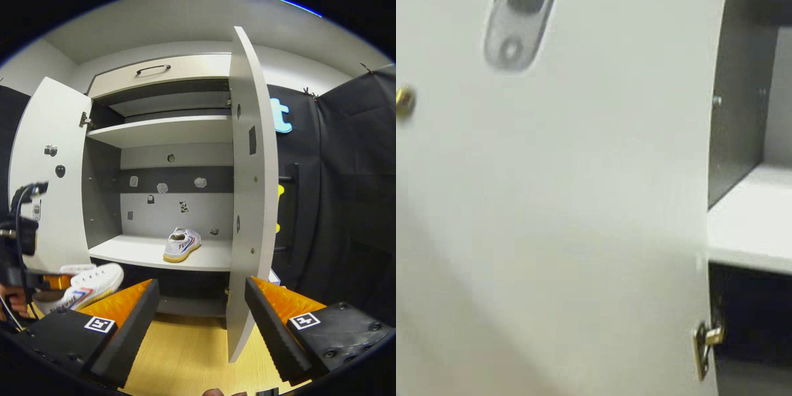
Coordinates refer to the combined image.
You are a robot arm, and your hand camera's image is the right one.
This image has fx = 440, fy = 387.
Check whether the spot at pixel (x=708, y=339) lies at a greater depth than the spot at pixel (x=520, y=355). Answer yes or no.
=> Yes.
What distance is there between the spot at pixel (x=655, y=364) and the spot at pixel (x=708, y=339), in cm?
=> Roughly 9.4 centimetres.
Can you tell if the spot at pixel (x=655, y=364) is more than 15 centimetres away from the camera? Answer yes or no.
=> Yes.
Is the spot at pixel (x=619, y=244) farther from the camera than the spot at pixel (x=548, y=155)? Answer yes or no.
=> Yes.
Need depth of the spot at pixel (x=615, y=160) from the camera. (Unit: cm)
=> Roughly 20.7 centimetres.
